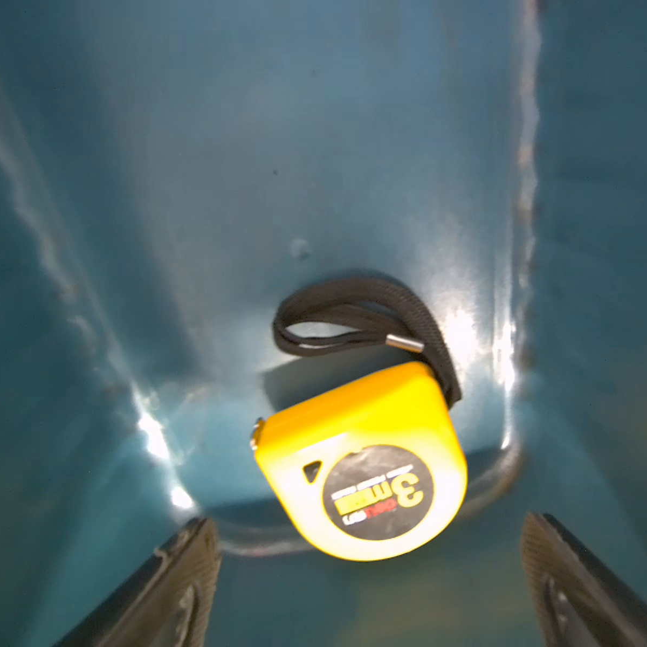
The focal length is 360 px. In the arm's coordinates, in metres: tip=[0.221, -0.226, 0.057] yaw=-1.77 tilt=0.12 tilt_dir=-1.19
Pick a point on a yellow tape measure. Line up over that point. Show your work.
Yellow tape measure: pixel (361, 461)
Spot straight below the gripper: (352, 487)
Error right in the picture ≈ 0.003 m
Error up in the picture ≈ 0.008 m
Picture right, in the arm's axes = (cos(yaw), sin(yaw)) = (cos(-1.77), sin(-1.77)) = (-0.198, -0.980)
Picture up, in the arm's axes = (-sin(yaw), cos(yaw)) = (0.980, -0.198)
Move = error right * picture right + error up * picture up = 0.003 * (-0.198, -0.980) + 0.008 * (0.980, -0.198) = (0.007, -0.005) m
Goal = tip + move = (0.221, -0.226) + (0.007, -0.005) = (0.228, -0.231) m
Distance to move = sqrt(0.007^2 + (-0.005)^2) = 0.009 m
Lined up already (within 0.02 m)? 0.009 < 0.02, so yes
